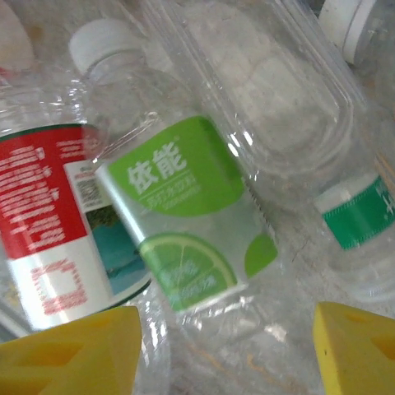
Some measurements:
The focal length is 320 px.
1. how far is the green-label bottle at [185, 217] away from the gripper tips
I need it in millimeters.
My estimate: 53 mm.
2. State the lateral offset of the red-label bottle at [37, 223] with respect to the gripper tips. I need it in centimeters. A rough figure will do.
About 8 cm to the left, I think.
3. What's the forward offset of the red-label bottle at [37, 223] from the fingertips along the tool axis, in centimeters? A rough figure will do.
Close to 6 cm.
